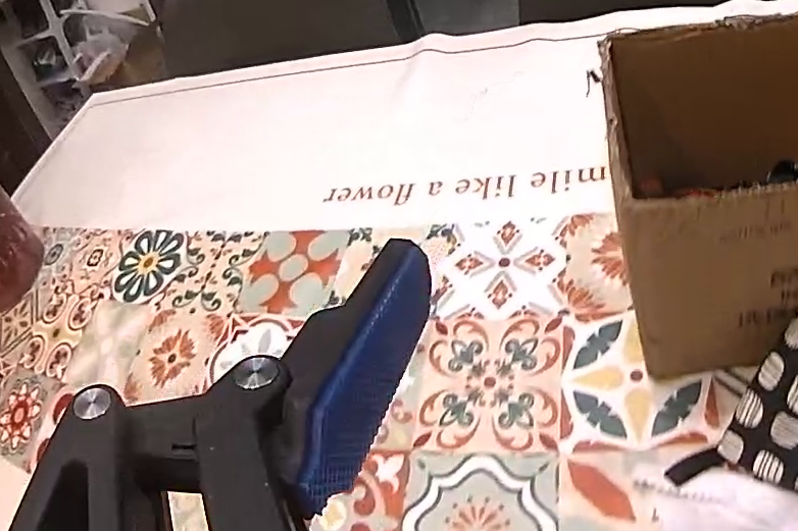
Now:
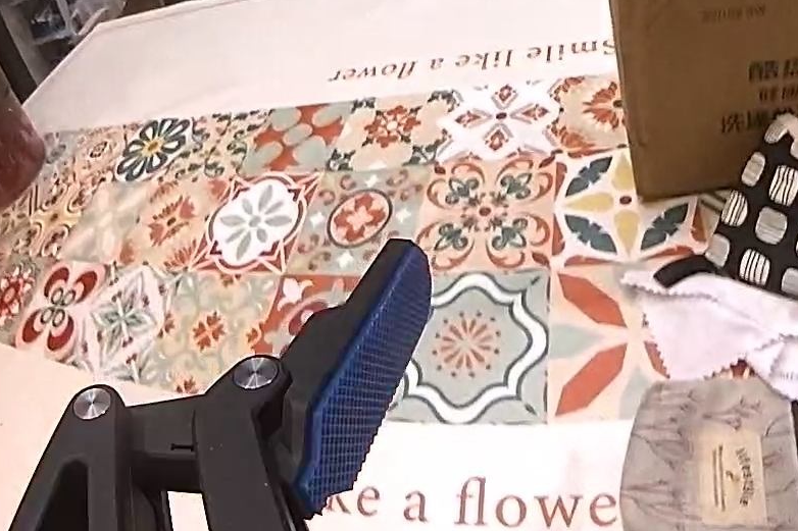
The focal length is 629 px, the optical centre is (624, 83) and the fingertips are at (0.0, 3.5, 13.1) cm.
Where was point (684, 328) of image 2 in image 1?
[694, 528]
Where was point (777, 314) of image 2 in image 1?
[788, 514]
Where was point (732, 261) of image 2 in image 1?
[745, 459]
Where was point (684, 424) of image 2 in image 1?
out of view
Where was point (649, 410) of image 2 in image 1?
out of view
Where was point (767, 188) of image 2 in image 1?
[785, 395]
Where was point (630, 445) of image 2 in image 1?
out of view
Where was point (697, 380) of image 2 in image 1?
out of view
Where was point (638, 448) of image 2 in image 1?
out of view
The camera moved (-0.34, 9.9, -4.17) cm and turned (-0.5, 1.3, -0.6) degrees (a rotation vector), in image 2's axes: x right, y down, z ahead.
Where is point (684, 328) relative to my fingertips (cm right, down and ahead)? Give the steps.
Match in image 1: (694, 528)
Lens distortion: too large to triangulate
Depth ≈ 30.6 cm
Right of the camera ≈ 3.1 cm
Down from the camera ≈ 12.6 cm
From the fingertips = (right, down, depth) − fingertips = (3.1, 12.6, 30.6) − (0.0, 3.5, 13.1) = (3.1, 9.1, 17.5) cm
Between the fingers? no
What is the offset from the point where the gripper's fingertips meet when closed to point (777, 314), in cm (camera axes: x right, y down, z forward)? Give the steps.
Match in image 1: (788, 514)
Lens distortion: too large to triangulate
Depth ≈ 30.3 cm
Right of the camera ≈ 7.9 cm
Down from the camera ≈ 11.9 cm
From the fingertips = (right, down, depth) − fingertips = (7.9, 11.9, 30.3) − (0.0, 3.5, 13.1) = (7.9, 8.4, 17.2) cm
Between the fingers? no
